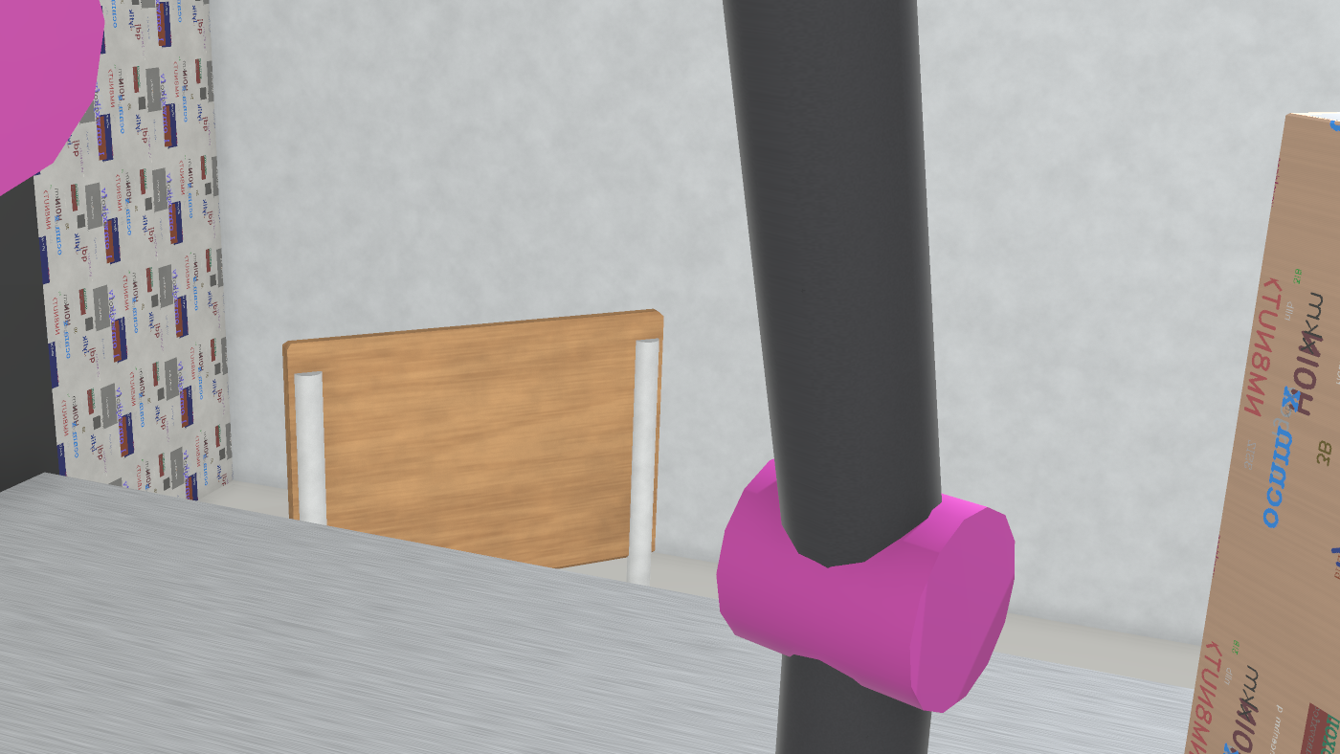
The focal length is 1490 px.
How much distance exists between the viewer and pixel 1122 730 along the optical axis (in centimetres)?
65.2

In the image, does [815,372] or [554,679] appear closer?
[815,372]

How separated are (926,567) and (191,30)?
2.966 metres

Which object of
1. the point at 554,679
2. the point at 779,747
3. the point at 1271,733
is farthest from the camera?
the point at 554,679

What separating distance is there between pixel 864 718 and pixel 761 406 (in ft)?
8.312

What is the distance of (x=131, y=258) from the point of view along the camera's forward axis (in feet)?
9.770

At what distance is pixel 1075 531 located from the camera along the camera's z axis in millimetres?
2827

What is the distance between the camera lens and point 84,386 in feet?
9.491

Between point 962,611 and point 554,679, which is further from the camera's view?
point 554,679

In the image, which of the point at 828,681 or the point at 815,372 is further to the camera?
the point at 828,681

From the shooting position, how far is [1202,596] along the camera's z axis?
2.784m

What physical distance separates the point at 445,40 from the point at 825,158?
2.725m

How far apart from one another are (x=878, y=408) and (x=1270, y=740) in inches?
8.61

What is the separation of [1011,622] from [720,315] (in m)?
0.819

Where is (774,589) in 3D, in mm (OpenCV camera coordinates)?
(30, 61, 427)

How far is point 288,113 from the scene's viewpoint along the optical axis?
3121 mm

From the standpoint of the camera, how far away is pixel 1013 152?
2676 mm

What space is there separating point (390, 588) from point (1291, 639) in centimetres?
43.9

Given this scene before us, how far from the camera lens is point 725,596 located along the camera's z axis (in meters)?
0.441

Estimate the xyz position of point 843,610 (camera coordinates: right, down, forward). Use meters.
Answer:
(0.048, 0.065, 0.413)

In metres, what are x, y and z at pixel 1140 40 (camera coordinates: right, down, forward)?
(0.807, -0.577, 2.558)

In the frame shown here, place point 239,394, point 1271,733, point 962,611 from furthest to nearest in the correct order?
point 239,394, point 1271,733, point 962,611

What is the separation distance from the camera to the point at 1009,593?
445mm
